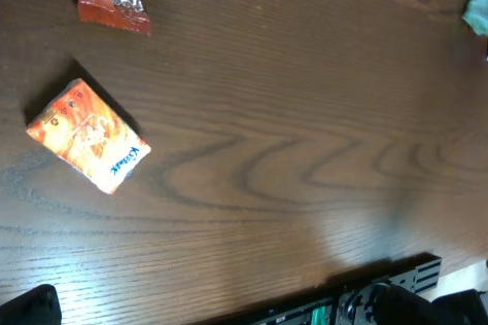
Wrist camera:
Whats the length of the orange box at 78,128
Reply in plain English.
It's about 2.8 in long.
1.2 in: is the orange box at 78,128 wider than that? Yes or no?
Yes.
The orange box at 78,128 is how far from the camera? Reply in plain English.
Roughly 9.2 in from the viewpoint.
